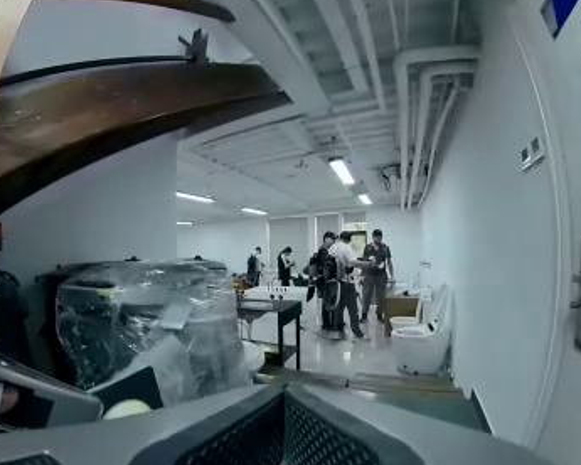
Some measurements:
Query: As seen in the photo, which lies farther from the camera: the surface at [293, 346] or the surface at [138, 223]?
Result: surface at [293, 346]
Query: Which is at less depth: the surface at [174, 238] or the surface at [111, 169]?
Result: surface at [111, 169]
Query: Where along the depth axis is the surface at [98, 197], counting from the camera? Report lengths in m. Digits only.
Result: 1.69
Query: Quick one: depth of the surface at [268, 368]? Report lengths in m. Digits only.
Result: 2.16
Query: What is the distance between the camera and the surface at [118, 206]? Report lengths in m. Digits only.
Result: 1.86
